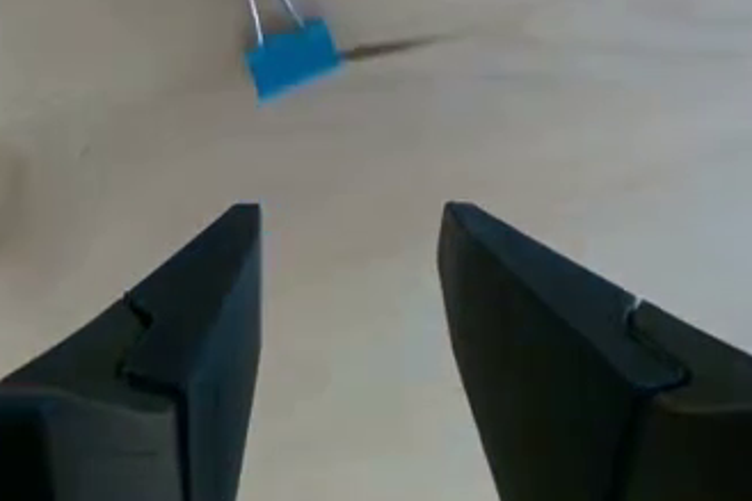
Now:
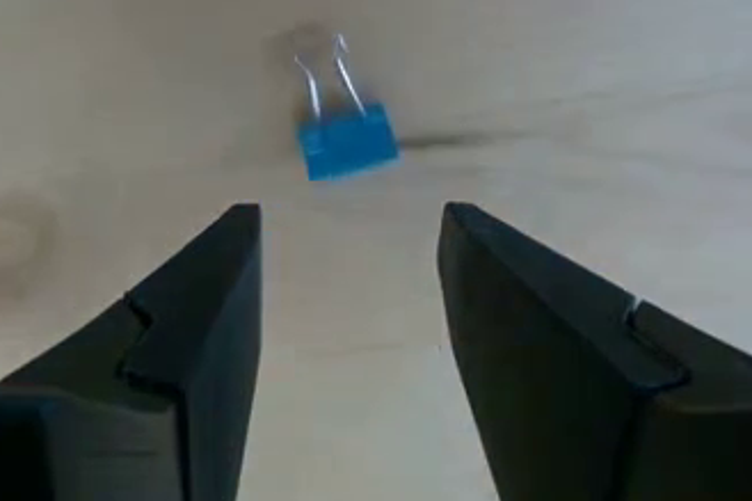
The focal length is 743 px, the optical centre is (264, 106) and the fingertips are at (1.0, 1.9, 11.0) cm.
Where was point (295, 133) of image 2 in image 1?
[240, 56]
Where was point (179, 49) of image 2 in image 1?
out of view
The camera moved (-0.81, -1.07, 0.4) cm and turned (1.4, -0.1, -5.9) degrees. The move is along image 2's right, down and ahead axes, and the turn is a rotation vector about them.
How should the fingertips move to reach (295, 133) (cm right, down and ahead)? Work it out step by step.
Same point in image 1: (240, 56)
Lens distortion: small
With the camera's turn undone = (240, 56) rotated by (-1.4, 0.1, 5.9) degrees = (246, 72)
Shift in y = 72 - 133 = -61 px
Pixels from centre = 72 - 106 = -34 px
Depth = (focal length * move down - pixels from centre * move ahead) / shift = (743 * (-1.07) - (-34) * 0.4) / (-61) = (-795.01 - (-13.6)) / (-61) = -781.41 / (-61) = 12.8 cm
Right of the camera = (x - centre x) * depth / focal length = (295 - 264) * 12.8 / 743 = 0.5 cm
Down from the camera = (y - centre y) * depth / focal length = (133 - 106) * 12.8 / 743 = 0.5 cm
From the fingertips = (right, down, depth) - fingertips = (0.5, 0.5, 12.8) - (1.0, 1.9, 11.0) = (-0.5, -1.4, 1.8) cm
Would the fingertips close on that exact spot? no
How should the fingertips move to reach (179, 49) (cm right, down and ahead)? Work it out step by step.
Same point in image 1: out of view, so can't triangulate
Depth ~ 11.8 cm
Right of the camera = (x - centre x) * depth / focal length = (179 - 264) * 11.8 / 743 = -1.3 cm
Down from the camera = (y - centre y) * depth / focal length = (49 - 106) * 11.8 / 743 = -0.9 cm
From the fingertips = (right, down, depth) - fingertips = (-1.3, -0.9, 11.8) - (1.0, 1.9, 11.0) = (-2.3, -2.8, 0.8) cm
Would the fingertips close on that exact spot? no
